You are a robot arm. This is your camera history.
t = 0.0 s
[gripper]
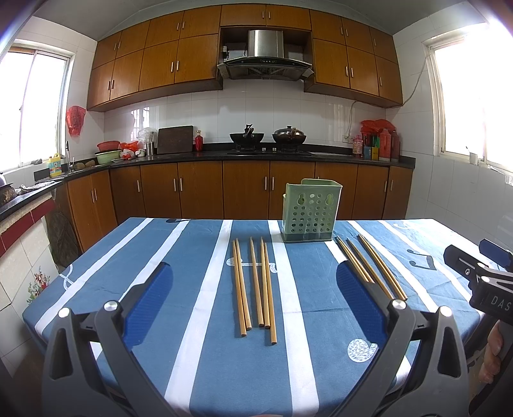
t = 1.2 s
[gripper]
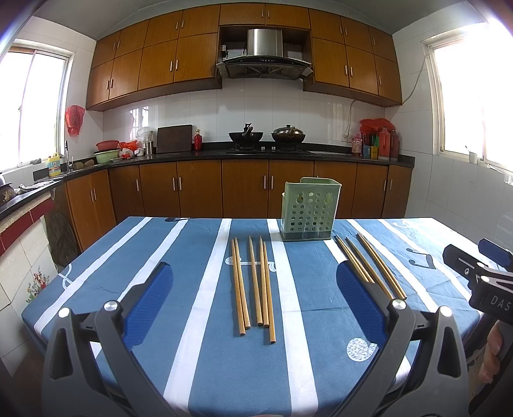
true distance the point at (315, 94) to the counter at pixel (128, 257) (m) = 2.31
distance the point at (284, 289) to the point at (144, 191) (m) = 1.71
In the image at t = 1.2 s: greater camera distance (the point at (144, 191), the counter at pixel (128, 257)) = point at (144, 191)
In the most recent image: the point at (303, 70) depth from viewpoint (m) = 1.53
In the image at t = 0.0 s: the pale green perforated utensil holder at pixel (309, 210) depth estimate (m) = 0.45
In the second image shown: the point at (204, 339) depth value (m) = 0.21
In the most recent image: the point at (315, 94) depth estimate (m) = 1.90
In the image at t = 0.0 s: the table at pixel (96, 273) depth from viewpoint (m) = 0.30
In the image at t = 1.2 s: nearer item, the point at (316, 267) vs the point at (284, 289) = point at (284, 289)
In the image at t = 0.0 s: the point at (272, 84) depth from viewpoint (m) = 1.87
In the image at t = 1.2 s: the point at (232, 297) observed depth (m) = 0.29
